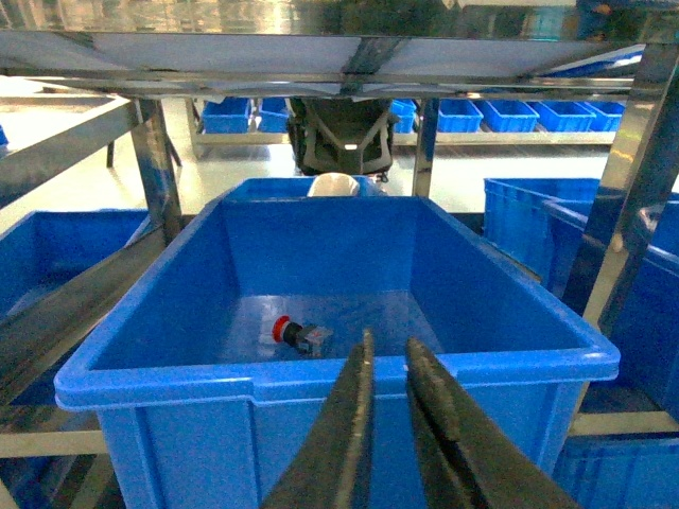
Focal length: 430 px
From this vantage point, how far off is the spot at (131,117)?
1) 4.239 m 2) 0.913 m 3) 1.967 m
2
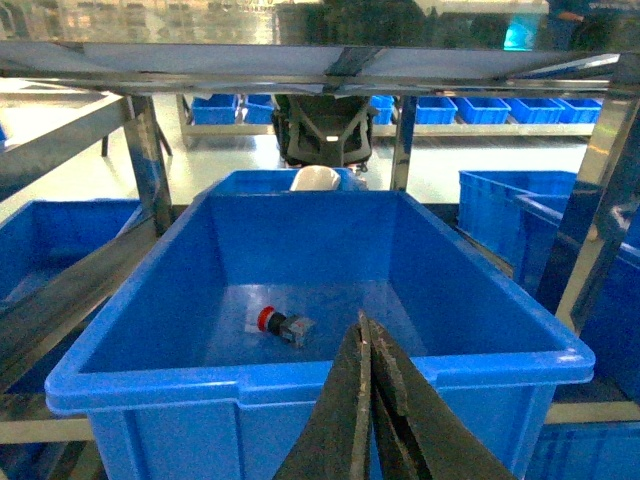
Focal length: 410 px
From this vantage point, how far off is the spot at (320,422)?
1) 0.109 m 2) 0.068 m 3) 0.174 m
2
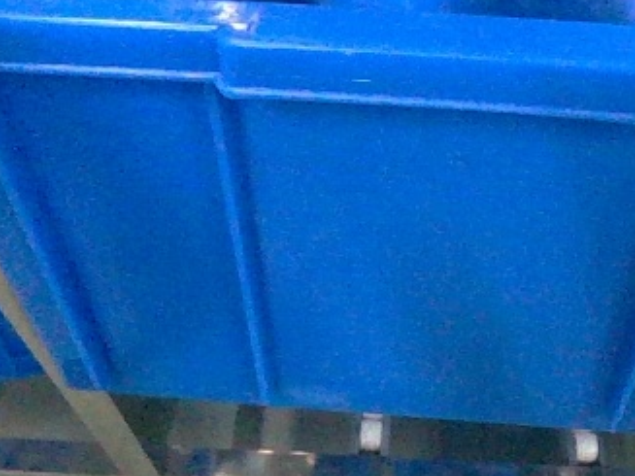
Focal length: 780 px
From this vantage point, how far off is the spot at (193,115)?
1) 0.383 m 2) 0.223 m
2
